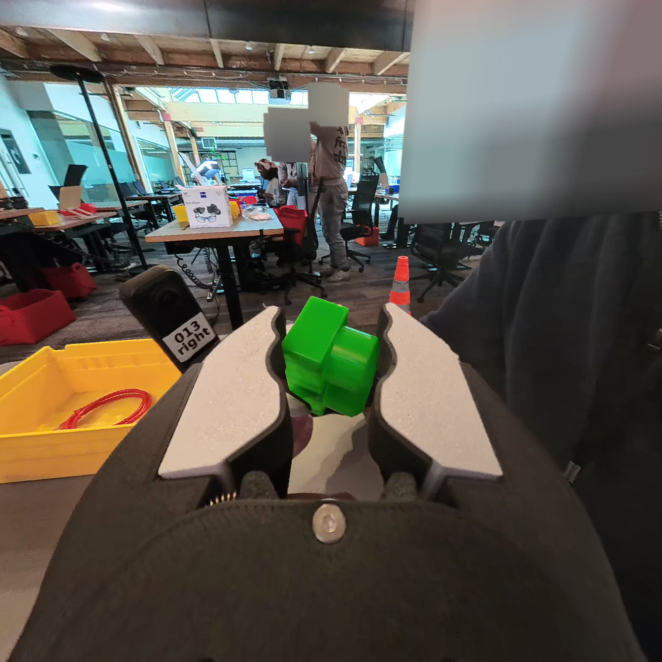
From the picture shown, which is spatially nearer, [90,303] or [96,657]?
[96,657]

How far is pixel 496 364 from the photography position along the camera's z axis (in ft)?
1.23

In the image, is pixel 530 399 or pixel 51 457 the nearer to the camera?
pixel 530 399

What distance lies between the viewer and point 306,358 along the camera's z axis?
117 millimetres

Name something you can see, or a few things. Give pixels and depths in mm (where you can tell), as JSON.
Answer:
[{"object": "dark jacket", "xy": [555, 358], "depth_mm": 284}, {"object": "white box", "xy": [208, 208], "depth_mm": 1697}, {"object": "red cord coil", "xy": [107, 408]}, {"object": "orange traffic cone", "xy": [400, 283], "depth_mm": 1367}, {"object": "green block", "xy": [329, 361], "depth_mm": 121}, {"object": "yellow bin", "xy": [53, 448], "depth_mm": 349}]

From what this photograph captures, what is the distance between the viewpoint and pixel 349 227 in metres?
3.36

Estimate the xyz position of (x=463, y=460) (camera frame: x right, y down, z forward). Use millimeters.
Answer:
(30, 29, 63)

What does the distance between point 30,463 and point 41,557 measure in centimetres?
12.0

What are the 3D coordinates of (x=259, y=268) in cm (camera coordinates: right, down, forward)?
(-77.2, -67.9, 299.7)

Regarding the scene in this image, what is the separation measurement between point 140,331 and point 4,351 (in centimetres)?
84.9

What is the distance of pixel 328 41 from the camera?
3.24 m

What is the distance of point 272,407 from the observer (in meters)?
0.08

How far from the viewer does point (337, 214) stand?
9.533ft

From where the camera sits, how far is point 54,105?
493.9 centimetres

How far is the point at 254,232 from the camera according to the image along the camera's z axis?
1628mm

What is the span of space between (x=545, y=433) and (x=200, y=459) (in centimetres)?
33.7

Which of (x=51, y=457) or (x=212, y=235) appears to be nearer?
(x=51, y=457)

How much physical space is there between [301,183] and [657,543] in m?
3.18
